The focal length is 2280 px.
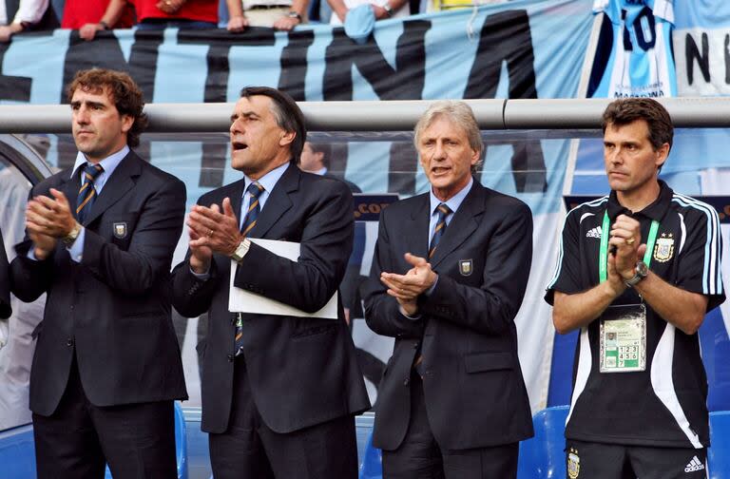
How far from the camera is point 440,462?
25.2ft

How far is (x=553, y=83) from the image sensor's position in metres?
12.6

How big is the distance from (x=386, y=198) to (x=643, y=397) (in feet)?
13.1

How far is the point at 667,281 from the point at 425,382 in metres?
0.88

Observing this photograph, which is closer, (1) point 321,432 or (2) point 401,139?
(1) point 321,432

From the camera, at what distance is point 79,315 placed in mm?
8242

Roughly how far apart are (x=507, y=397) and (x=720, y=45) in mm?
5127

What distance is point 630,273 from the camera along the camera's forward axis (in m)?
6.93

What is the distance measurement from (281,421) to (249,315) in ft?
1.41

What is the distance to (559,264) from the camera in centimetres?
780

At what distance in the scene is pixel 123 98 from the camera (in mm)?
8883

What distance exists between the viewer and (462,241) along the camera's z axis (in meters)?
7.83

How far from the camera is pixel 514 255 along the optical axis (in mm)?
7805

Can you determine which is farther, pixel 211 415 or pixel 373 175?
pixel 373 175

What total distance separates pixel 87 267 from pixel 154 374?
577 mm

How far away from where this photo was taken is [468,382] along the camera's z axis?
299 inches

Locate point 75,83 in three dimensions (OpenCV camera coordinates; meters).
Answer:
(-1.13, -0.61, 8.91)

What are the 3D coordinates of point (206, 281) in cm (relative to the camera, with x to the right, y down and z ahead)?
(-55, 15, 795)

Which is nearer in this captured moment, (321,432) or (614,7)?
(321,432)

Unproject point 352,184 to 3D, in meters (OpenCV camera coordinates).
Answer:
(-0.06, -0.27, 11.20)

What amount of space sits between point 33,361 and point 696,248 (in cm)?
261
